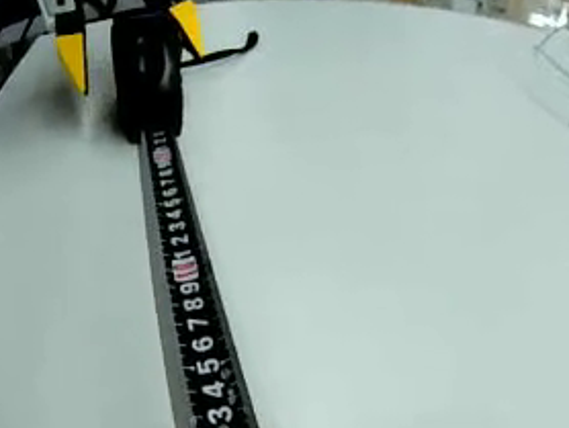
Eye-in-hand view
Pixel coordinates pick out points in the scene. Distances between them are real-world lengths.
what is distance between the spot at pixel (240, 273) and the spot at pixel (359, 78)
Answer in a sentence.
Going straight from the spot at pixel (240, 273) to the spot at pixel (359, 78) covers 253mm.
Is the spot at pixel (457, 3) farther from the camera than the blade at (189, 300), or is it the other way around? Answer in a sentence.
Of the spot at pixel (457, 3) and the blade at (189, 300), the more remote from the camera is the spot at pixel (457, 3).
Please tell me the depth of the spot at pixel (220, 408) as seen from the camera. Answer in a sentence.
Seen from the camera, the spot at pixel (220, 408) lies at a depth of 129mm.
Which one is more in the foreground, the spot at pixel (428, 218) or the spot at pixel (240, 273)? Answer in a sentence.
In the comparison between the spot at pixel (428, 218) and the spot at pixel (240, 273), the closer to the camera is the spot at pixel (240, 273).
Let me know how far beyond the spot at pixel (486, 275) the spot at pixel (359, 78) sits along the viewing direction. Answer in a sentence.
The difference in camera distance, the spot at pixel (359, 78) minus the spot at pixel (486, 275), is 172mm.
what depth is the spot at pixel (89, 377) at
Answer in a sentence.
In camera coordinates, the spot at pixel (89, 377) has a depth of 156mm.
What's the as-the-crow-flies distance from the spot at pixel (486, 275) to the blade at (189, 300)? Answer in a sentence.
Taking depth into account, the spot at pixel (486, 275) and the blade at (189, 300) are 151mm apart.
